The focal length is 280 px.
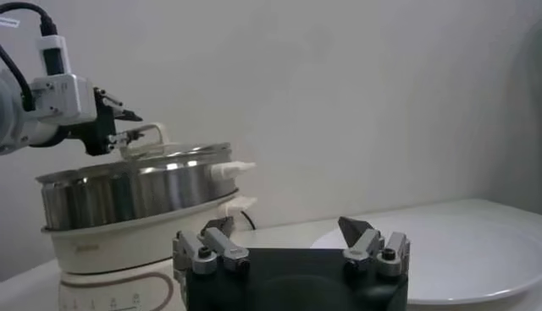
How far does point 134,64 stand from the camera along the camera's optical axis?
78.3 cm

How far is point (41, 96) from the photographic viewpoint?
0.300 metres

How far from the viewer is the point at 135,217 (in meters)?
0.336

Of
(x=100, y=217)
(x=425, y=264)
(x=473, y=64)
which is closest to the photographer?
(x=100, y=217)

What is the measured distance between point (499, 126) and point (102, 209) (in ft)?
2.975

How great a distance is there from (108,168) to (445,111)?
2.546 ft

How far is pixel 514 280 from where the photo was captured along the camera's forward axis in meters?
0.315

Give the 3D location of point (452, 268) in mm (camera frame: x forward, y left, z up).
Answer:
(387, -248, -152)

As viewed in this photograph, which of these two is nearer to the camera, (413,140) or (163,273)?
(163,273)

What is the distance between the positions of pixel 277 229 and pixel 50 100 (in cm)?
56.3

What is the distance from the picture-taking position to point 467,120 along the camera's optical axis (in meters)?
0.736

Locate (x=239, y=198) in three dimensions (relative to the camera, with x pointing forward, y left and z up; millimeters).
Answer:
(456, 57, -64)

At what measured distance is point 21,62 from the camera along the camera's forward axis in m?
0.766

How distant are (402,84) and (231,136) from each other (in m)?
0.476

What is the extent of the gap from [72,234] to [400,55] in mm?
785

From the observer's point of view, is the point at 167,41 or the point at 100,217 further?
the point at 167,41

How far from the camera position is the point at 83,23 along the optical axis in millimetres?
777

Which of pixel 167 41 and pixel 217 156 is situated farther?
pixel 167 41

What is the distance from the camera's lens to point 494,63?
725mm

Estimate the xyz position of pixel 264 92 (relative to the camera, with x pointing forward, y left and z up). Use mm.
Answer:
(761, 26, 180)

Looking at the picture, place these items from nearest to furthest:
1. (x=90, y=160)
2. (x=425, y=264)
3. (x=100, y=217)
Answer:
(x=100, y=217)
(x=425, y=264)
(x=90, y=160)

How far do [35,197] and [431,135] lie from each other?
3.810ft

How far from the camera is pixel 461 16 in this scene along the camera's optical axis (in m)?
0.720
